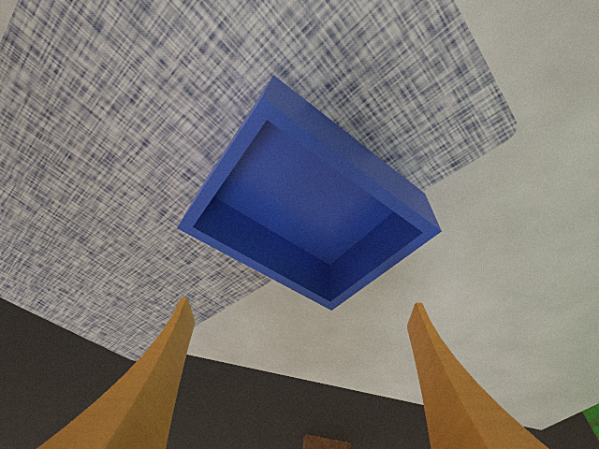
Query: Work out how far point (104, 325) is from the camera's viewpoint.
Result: Point (104, 325) sits about 13.1 inches away.
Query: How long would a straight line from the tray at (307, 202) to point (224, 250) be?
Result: It comes to 2.5 inches.
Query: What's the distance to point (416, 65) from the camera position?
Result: The camera is 6.5 inches from point (416, 65).
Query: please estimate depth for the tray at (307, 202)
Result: Around 8.6 inches.
